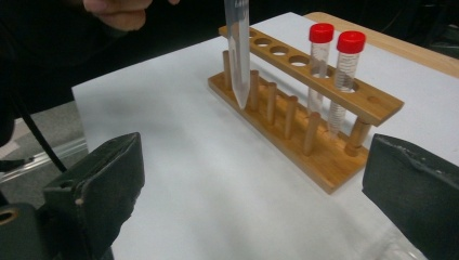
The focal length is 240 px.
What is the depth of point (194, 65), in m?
0.434
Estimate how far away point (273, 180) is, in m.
0.254
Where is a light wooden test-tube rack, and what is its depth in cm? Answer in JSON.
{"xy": [330, 158], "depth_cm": 24.8}
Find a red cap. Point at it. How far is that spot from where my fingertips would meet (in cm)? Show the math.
Where the fingertips would meet: at (247, 143), depth ~ 11.2 cm
Red cap: at (351, 40), depth ~ 18.6 cm
Ahead = object depth - fingertip depth = 18.6 - 11.2 = 7.4 cm
Right of the fingertips ~ 8.8 cm
Down from the fingertips ~ -7.7 cm
Straight-line distance = sqrt(ahead**2 + right**2 + down**2) = sqrt(7.4**2 + 8.8**2 + (-7.7)**2) = 13.8 cm
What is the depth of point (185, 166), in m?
0.275
